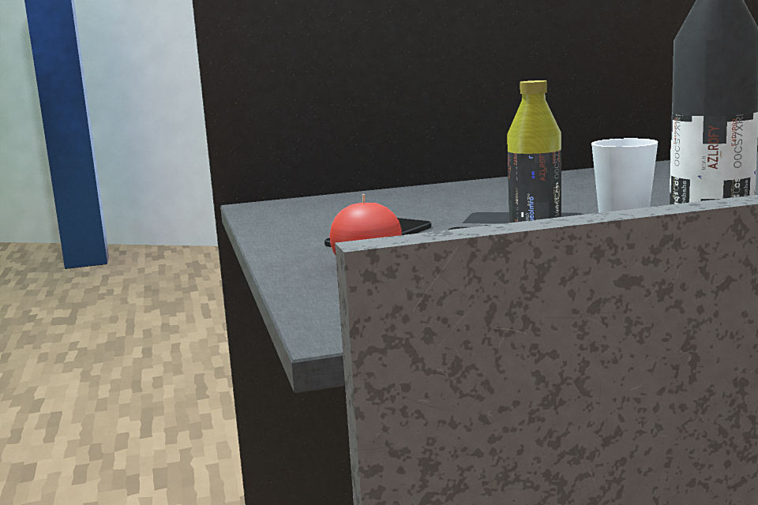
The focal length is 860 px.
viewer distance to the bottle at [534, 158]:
97.9 cm
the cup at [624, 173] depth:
101.2 cm
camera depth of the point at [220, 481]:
201.0 cm
